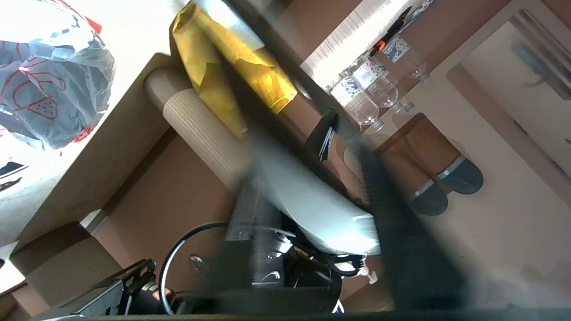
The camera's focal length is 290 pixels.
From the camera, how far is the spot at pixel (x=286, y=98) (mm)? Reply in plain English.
It's roughly 717 mm from the lens.
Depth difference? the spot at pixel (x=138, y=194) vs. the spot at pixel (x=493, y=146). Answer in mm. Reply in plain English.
It's 322 mm farther away.
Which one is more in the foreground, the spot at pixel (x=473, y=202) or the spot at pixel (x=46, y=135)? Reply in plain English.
The spot at pixel (x=46, y=135), by the look of it.
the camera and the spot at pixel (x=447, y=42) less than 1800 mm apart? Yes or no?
Yes
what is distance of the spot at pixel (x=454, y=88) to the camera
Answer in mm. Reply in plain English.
903 mm from the camera.
